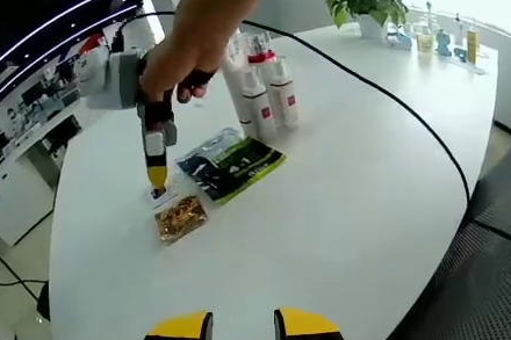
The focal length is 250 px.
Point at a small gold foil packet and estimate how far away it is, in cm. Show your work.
Pixel: (186, 216)
Edge pixels: (160, 231), (202, 206)
Size in the image = sqrt((202 - 160)^2 + (231 - 206)^2) = 49 px
True size ≈ 6.3 cm
Distance = focal length * true size / size in the image = 250 * 6.3 / 49 = 32.1 cm
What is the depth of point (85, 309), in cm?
23.9
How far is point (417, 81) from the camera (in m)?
0.43
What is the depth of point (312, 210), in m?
0.26
